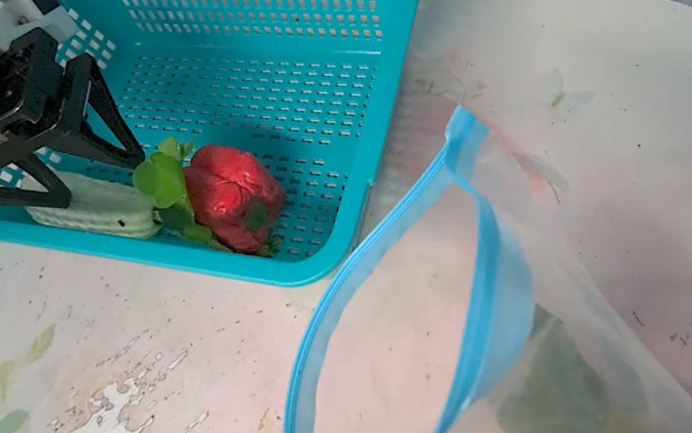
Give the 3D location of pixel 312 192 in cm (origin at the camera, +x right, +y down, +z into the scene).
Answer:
(-2.3, -1.8, 45.3)

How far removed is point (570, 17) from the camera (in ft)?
1.480

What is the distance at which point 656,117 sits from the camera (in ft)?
1.300

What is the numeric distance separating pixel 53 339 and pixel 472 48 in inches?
15.77

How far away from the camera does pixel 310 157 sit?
1.534 ft

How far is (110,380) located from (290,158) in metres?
0.203

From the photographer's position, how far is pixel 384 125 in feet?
1.165

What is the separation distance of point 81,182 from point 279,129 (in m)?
0.160

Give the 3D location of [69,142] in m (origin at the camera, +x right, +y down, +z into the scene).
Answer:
(-0.149, -0.039, 0.329)

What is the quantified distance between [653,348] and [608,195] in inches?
4.02

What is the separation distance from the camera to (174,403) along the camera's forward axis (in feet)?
1.385

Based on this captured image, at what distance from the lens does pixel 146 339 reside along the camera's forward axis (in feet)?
1.474

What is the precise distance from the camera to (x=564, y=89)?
42.8 centimetres

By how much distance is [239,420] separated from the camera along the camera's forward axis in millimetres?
403

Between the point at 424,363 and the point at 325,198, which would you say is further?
the point at 325,198

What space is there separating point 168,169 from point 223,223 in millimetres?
49

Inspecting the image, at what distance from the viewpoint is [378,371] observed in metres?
0.384

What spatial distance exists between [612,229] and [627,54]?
0.471 ft

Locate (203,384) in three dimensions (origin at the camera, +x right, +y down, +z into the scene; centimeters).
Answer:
(-9.7, 11.0, 42.2)
